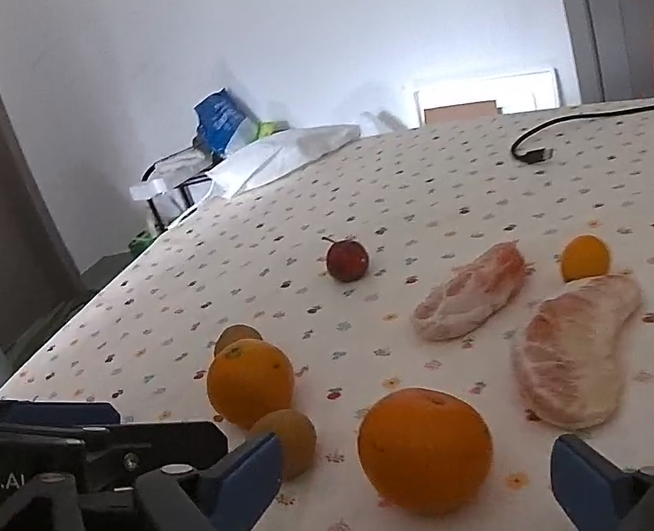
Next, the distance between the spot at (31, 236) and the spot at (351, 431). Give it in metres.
Somewhere around 2.76 m.
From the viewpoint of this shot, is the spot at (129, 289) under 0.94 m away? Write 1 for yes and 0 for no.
1
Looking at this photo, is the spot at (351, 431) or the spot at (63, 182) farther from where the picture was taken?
Probably the spot at (63, 182).
